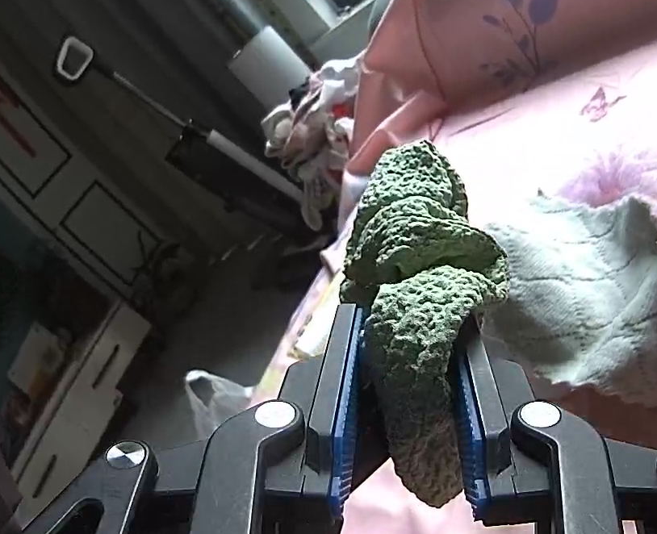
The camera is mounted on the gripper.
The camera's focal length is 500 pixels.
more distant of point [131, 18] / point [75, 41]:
point [131, 18]
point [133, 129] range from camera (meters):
1.92
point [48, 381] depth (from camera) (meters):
1.96
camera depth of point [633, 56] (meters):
0.42
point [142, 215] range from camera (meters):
2.40
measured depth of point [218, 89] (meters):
1.52
